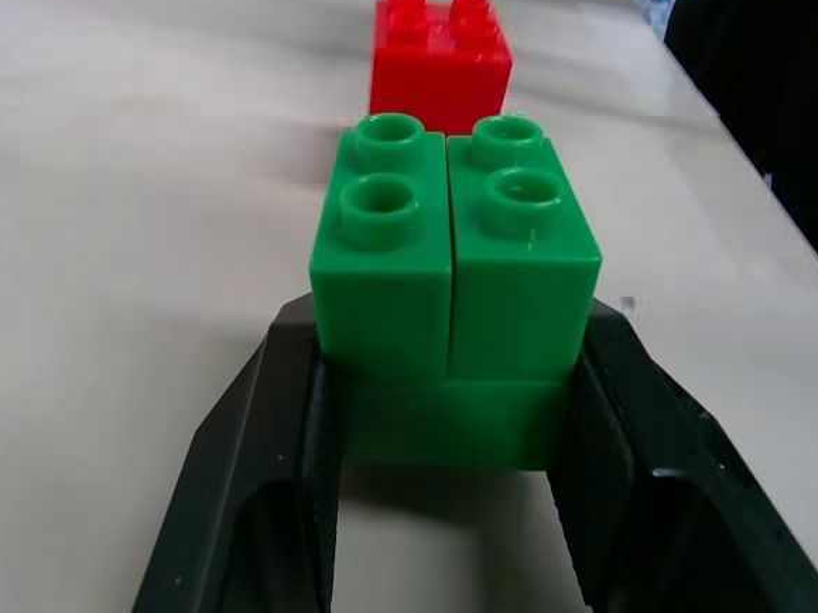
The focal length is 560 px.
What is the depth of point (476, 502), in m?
0.077
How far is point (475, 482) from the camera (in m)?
0.079
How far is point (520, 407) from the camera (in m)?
0.075
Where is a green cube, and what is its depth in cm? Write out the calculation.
Location: (444, 274)
Endpoints: (314, 247), (451, 247)
Apparent span = 451 - 314 = 137 px
Physical span ~ 1.7 cm
Depth = focal length * physical span / apparent span = 560 * 1.7 / 137 = 6.9 cm
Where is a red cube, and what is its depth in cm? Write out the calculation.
Location: (437, 57)
Endpoints: (373, 55), (512, 69)
Apparent span = sqrt((512 - 373)**2 + (69 - 55)**2) = 140 px
Physical span ~ 3.0 cm
Depth = focal length * physical span / apparent span = 560 * 3.0 / 140 = 12.0 cm
